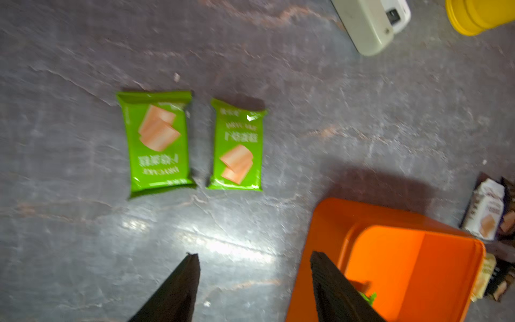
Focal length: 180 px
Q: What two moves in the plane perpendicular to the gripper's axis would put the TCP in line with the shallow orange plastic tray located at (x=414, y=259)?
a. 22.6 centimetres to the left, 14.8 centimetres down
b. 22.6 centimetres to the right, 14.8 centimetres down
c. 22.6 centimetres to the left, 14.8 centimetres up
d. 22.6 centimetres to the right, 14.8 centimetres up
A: b. 22.6 centimetres to the right, 14.8 centimetres down
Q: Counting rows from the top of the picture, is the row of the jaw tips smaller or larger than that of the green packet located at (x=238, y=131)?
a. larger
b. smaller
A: a. larger
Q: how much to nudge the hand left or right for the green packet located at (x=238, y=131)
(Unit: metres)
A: 0.015 metres to the left
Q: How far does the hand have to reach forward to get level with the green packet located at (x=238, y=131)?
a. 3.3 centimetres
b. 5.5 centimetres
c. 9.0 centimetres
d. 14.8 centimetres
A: c. 9.0 centimetres
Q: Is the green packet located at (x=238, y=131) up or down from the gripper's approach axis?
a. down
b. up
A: b. up
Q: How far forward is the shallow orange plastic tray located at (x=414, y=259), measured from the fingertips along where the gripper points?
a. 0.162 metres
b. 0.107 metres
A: b. 0.107 metres
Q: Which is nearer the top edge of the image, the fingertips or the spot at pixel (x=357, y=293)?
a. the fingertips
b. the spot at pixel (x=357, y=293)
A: a. the fingertips
